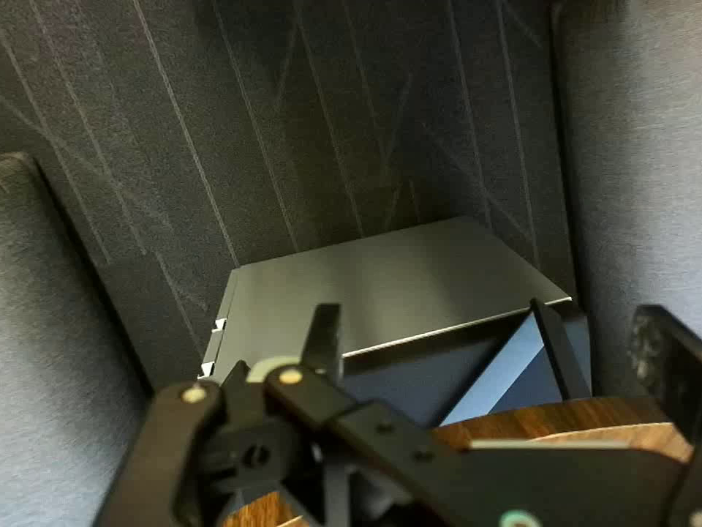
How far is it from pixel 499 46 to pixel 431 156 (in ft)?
0.901

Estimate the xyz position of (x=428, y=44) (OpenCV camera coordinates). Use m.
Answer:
(0.166, -0.470, 1.144)

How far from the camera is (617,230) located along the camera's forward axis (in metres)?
0.977

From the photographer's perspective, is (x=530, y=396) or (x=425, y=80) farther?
(x=425, y=80)

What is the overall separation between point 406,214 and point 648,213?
529mm

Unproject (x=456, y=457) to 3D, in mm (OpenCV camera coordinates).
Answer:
(16, 30, 83)

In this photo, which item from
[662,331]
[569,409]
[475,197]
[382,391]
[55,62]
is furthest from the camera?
[475,197]

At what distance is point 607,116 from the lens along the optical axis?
3.008 feet

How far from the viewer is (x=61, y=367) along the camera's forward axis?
97.5cm

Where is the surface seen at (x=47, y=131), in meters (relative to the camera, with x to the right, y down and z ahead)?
(-0.620, -0.271, 1.146)

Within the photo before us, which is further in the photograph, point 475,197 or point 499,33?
point 475,197

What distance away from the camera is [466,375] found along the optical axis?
0.693 meters

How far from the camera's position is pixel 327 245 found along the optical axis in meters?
1.253

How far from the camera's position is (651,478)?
3.34 inches

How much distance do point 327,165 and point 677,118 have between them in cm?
69.9

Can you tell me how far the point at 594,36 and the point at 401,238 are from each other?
51.4 cm

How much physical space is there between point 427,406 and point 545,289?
23.4 cm

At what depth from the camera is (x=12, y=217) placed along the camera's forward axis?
94.1cm

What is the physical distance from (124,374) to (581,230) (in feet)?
3.310

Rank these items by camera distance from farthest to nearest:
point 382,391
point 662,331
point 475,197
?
point 475,197 > point 382,391 > point 662,331

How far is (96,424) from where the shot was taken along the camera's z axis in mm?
1017

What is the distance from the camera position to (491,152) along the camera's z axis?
1235mm

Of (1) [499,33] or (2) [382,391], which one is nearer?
(2) [382,391]
